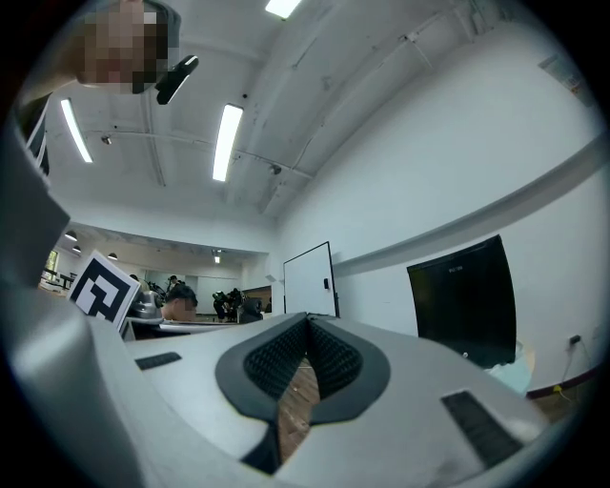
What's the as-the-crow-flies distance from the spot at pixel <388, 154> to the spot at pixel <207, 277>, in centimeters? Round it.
662 cm
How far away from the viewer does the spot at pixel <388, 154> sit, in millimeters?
1182 mm
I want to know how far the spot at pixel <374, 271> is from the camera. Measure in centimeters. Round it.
138 cm
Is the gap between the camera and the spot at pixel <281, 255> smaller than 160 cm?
Nope
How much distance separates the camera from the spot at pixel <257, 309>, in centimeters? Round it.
119 cm
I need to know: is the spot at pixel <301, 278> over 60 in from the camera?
Yep
